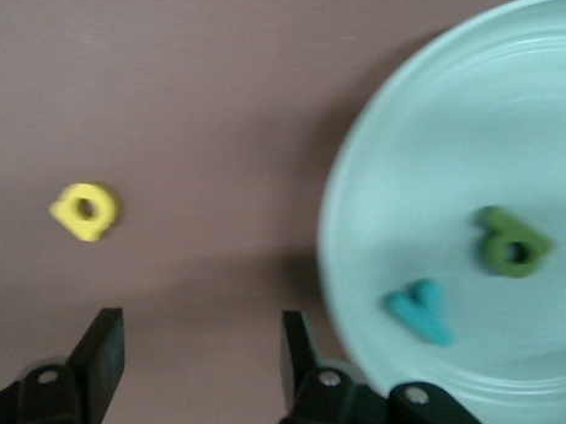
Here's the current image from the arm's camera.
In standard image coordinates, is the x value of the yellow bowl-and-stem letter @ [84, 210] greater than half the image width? No
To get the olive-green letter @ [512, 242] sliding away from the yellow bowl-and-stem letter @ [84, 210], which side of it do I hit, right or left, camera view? Left
